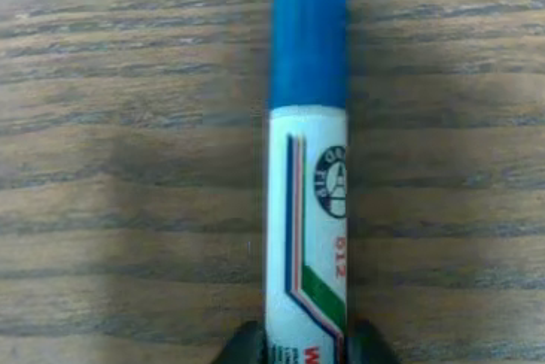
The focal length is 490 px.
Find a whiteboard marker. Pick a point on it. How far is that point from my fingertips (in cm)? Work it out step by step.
Where the fingertips would meet: pixel (296, 348), depth ≈ 9.5 cm
Whiteboard marker: pixel (306, 252), depth ≈ 8.4 cm
Forward = object depth - fingertip depth = 8.4 - 9.5 = -1.1 cm
Right of the fingertips ≈ 0.2 cm
Down from the fingertips ≈ -2.1 cm
Straight-line distance = sqrt(forward^2 + right^2 + down^2) = sqrt((-1.1)^2 + 0.2^2 + (-2.1)^2) = 2.4 cm
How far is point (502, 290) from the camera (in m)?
0.098
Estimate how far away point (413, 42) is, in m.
0.103
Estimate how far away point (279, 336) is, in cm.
8.4
